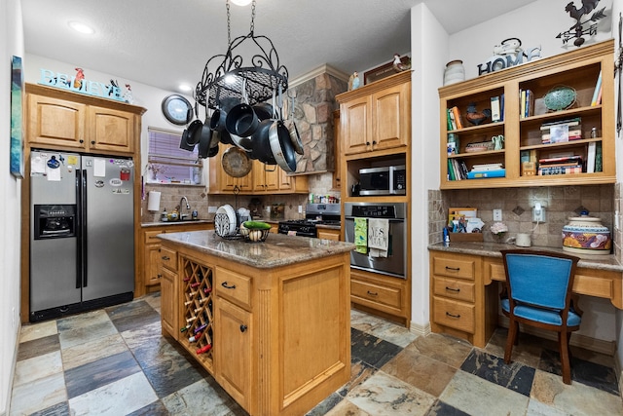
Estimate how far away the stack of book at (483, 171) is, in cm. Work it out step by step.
Endpoints: (467, 173), (505, 170)
Physical size: about 35.2 cm
Apparent size = sqrt((505 - 467)^2 + (173 - 170)^2) = 38 px
Focal length: about 290 px
Distance = focal length * physical size / apparent size = 290 * 35.2 / 38 = 268.6 cm
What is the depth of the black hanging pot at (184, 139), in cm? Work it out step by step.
Endpoints: (186, 129), (186, 150)
Physical size: about 17.1 cm
Apparent size = 150 - 129 = 21 px
Distance = focal length * physical size / apparent size = 290 * 17.1 / 21 = 236.1 cm
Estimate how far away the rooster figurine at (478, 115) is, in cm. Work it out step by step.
Endpoints: (465, 114), (490, 114)
Physical size: about 24.0 cm
Apparent size = 490 - 465 = 25 px
Distance = focal length * physical size / apparent size = 290 * 24.0 / 25 = 278.4 cm
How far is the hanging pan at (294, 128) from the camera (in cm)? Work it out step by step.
Endpoints: (289, 95), (299, 155)
Physical size: about 39.6 cm
Apparent size = sqrt((299 - 289)^2 + (155 - 95)^2) = 61 px
Distance = focal length * physical size / apparent size = 290 * 39.6 / 61 = 188.3 cm
